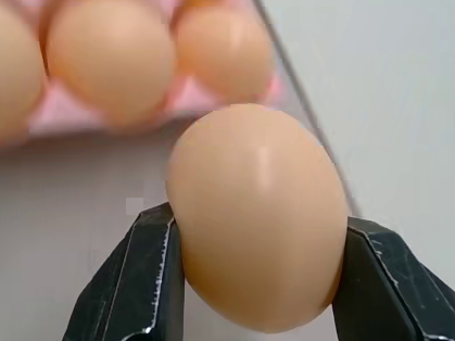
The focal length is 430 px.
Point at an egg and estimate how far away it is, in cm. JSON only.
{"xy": [257, 198], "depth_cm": 8.0}
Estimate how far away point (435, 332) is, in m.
0.06
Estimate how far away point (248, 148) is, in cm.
8.4
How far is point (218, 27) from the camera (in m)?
0.15
